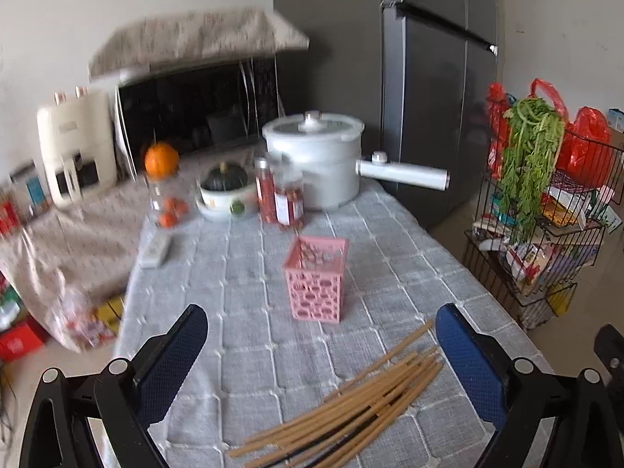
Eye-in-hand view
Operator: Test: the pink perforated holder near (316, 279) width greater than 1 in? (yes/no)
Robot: Yes.
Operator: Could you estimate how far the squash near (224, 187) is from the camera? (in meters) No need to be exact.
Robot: 0.60 m.
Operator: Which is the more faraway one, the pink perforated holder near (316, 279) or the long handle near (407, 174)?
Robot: The long handle.
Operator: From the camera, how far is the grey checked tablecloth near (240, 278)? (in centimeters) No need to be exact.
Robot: 47 cm.
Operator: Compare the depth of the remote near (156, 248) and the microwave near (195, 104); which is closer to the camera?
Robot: The remote.
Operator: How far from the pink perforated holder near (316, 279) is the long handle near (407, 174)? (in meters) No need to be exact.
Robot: 0.36 m.
